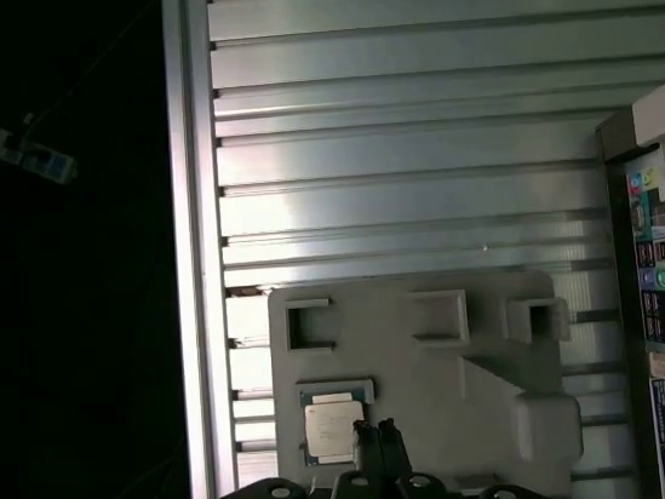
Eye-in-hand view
Give me the depth of the surface at (520, 45).

Around 381 mm.

Give me the depth of the cpu at (333, 430).

Around 344 mm.

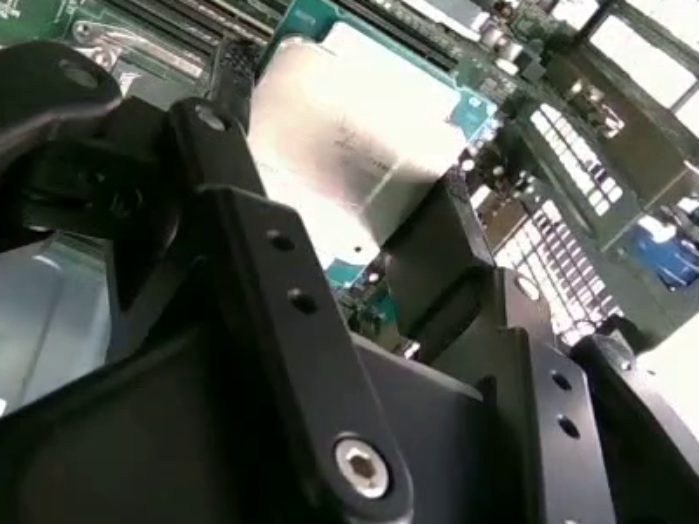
Give me the depth of the chip at (361, 145).

Around 144 mm.

Give me the depth of the surface at (658, 242).

Around 243 mm.

